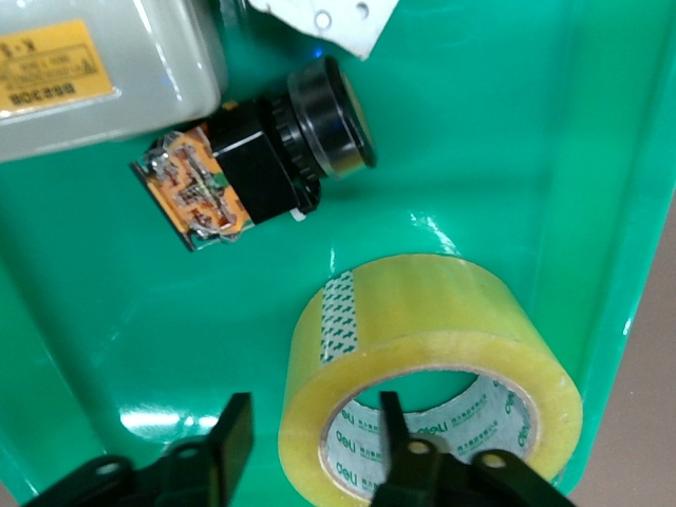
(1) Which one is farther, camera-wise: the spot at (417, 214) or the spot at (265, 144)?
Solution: The spot at (417, 214).
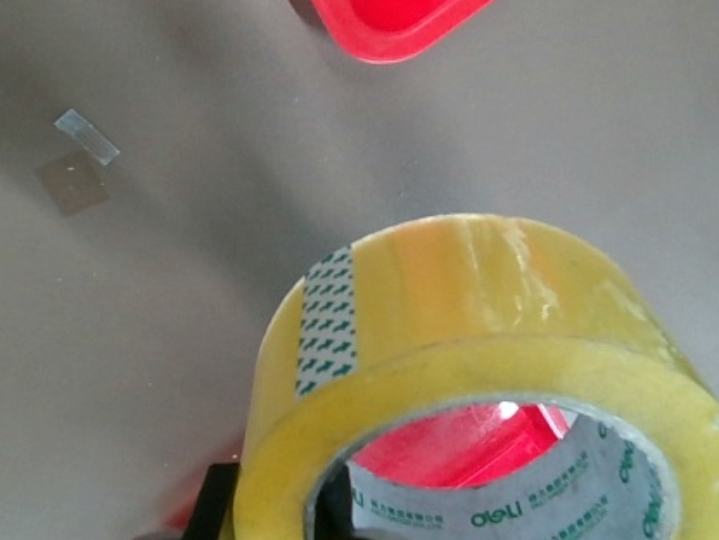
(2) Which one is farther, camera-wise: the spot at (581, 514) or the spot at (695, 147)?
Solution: The spot at (695, 147).
